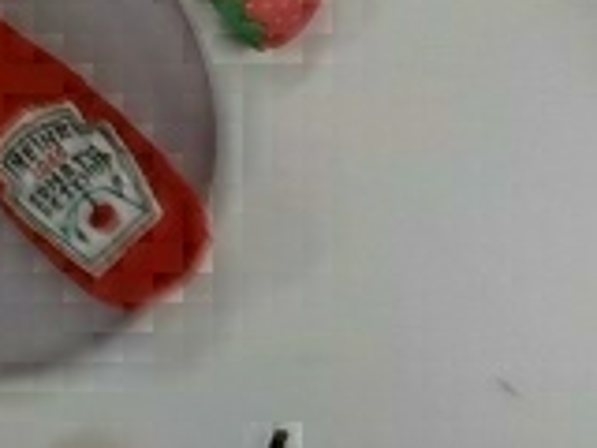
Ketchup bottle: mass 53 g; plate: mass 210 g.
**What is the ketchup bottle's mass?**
The ketchup bottle's mass is 53 g.

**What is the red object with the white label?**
A Heinz ketchup bottle

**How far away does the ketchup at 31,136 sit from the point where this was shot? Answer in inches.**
18.7

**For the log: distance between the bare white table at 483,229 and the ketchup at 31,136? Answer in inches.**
8.6

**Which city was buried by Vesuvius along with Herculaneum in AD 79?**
Pompeii was buried by the eruption of Vesuvius in AD 79.

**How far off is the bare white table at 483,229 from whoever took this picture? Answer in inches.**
22.0

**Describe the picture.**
A blurry view from above shows a red ketchup bottle lying on a pale round plate on a white surface, with a strawberry-like object at the top edge.

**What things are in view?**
A red ketchup bottle, a pale greyish plate, part of a strawberry-like object, a small dark object at the bottom edge and a white surface.

